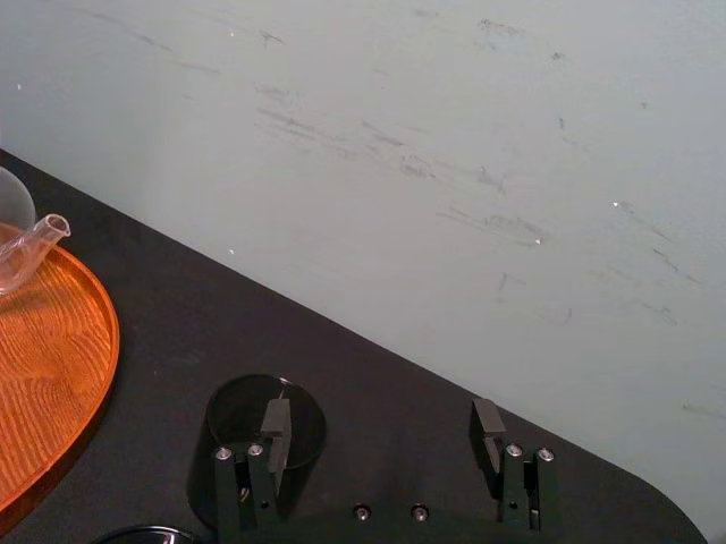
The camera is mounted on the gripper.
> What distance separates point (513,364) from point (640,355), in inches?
It comes to 4.2 inches.
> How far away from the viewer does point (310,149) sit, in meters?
That's 0.407 meters.
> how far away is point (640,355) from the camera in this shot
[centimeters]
The camera is 38.6 centimeters from point (640,355).
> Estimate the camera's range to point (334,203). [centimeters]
Close to 41.8 centimeters.
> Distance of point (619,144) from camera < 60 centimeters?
yes
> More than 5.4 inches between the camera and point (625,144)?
yes
